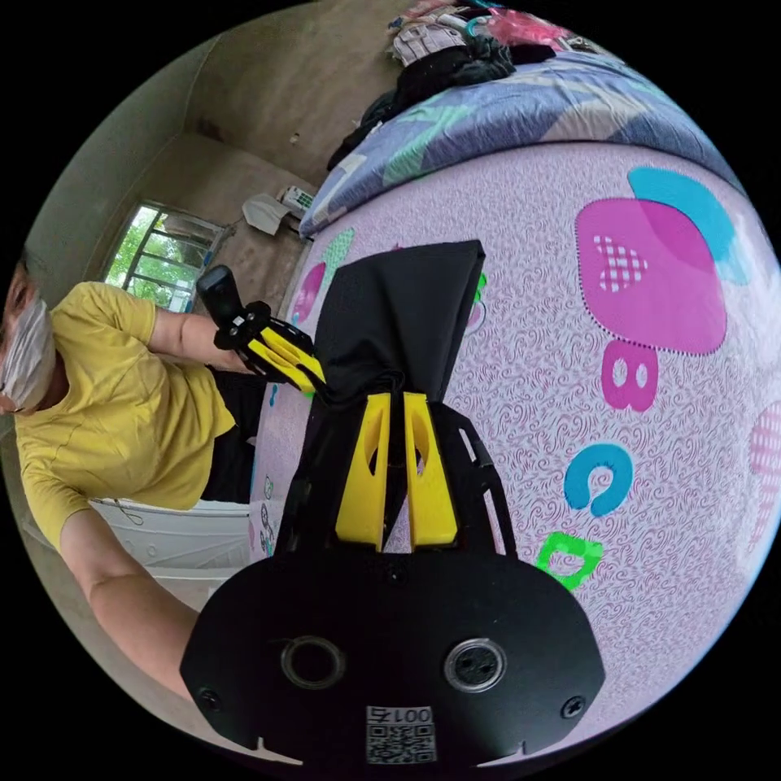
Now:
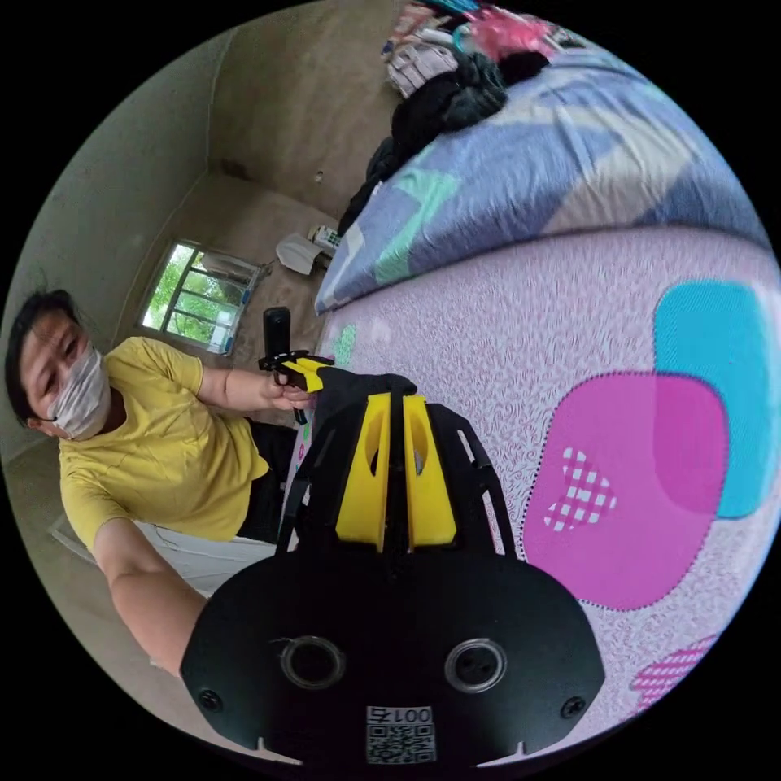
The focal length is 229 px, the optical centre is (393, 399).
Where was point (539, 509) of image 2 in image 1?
[595, 281]
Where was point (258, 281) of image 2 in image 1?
[221, 242]
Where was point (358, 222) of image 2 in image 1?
[355, 151]
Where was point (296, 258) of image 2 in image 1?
[263, 217]
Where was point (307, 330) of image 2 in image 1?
[270, 293]
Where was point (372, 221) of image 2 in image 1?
[375, 145]
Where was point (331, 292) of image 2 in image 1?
[325, 204]
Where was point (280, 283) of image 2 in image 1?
[244, 243]
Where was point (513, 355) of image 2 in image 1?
[534, 197]
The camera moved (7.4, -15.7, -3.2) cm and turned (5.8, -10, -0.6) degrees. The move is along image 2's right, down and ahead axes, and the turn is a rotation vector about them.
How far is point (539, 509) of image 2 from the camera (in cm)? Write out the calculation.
Same point in image 1: (595, 281)
Lens distortion: too large to triangulate
Depth ≈ 13.3 cm
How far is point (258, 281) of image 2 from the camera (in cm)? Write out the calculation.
Same point in image 1: (221, 242)
Lens distortion: too large to triangulate
Depth ≈ 231.7 cm
